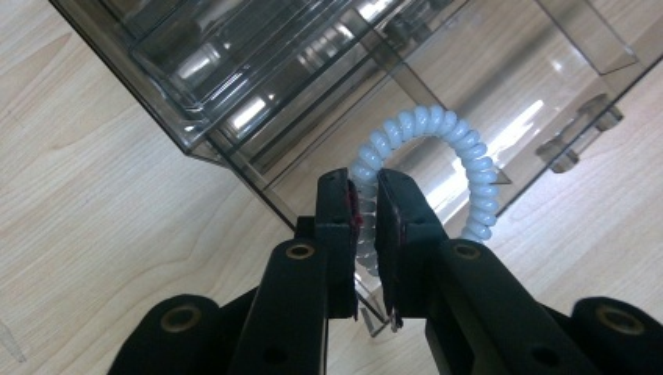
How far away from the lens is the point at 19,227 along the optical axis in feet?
0.708

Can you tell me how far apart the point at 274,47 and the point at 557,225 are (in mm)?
215

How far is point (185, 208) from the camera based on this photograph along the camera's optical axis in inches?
8.53

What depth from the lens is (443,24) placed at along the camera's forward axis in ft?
0.726

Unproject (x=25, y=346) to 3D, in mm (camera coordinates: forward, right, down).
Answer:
(213, -193, 100)

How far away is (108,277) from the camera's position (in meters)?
0.215

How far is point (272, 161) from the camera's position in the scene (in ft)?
0.712

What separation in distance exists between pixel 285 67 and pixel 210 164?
0.079 metres

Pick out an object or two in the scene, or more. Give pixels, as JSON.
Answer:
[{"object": "clear drawer", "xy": [483, 94]}, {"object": "white spiral hair tie", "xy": [437, 160]}]

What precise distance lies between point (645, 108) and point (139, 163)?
329mm

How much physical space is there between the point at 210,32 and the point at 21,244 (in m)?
0.182

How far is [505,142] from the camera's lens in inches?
8.62

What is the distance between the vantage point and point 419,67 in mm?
220

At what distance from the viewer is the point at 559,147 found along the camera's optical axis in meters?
0.132

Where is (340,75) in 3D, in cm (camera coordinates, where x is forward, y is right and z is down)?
(21.8, 0.5, -7.2)
